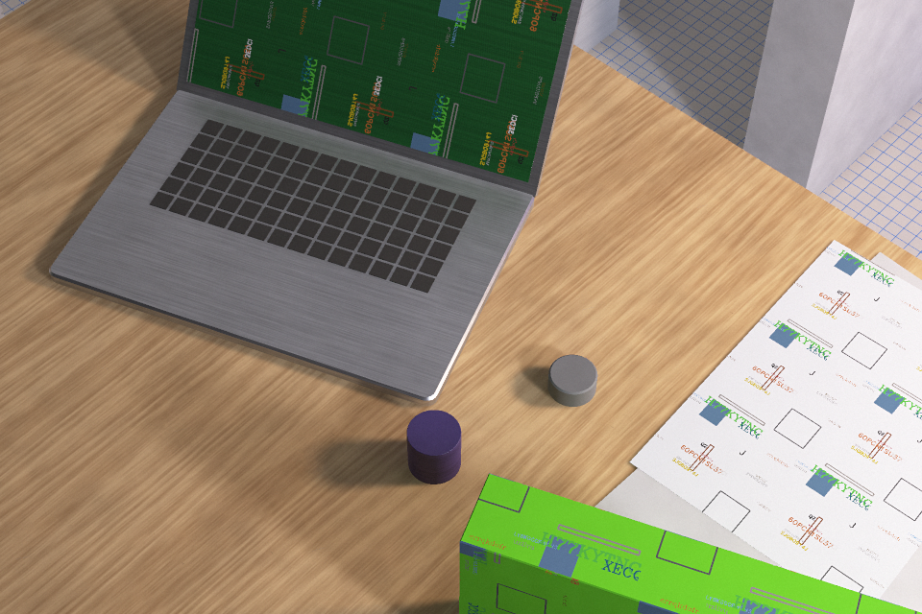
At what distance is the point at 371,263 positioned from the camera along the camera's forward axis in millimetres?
1339

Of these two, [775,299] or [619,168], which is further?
[619,168]

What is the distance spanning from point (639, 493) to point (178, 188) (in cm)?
49.1

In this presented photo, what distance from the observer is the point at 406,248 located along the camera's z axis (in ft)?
4.425

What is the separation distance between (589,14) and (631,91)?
36.24 inches

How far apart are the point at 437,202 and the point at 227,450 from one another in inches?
11.66

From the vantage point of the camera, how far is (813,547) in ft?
3.890

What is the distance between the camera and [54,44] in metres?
1.519

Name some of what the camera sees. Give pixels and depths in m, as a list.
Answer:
- laptop (335, 179): 1.396 m

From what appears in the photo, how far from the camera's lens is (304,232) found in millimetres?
1359

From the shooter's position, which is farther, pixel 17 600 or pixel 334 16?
pixel 334 16

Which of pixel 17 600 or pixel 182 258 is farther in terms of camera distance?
pixel 182 258

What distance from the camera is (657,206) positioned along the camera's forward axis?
139.4 cm

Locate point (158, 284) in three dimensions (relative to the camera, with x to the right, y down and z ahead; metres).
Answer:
(-0.253, -0.019, 1.325)

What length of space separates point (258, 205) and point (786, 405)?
48.1cm

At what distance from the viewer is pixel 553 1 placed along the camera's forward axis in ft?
4.373

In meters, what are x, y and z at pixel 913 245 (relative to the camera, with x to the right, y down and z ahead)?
(0.632, -0.086, 2.205)

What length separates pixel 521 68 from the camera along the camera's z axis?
4.455 ft
